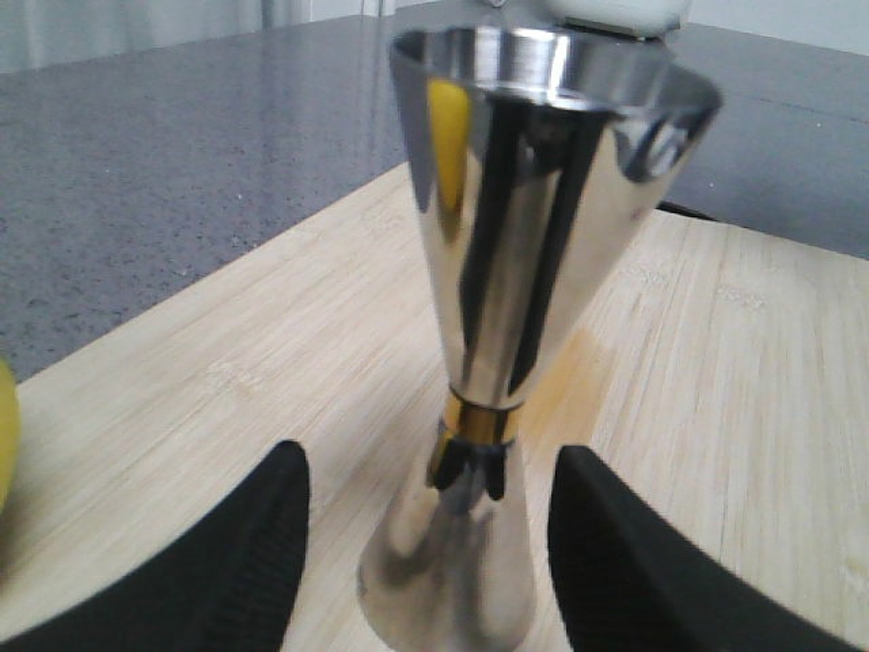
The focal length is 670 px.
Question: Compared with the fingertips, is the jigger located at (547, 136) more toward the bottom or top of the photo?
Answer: Top.

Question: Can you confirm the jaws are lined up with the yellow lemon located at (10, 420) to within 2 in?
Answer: No.

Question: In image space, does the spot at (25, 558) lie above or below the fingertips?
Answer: Below.

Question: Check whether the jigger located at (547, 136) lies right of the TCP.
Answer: Yes.

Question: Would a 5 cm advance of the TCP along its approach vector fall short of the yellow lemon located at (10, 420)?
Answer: No.

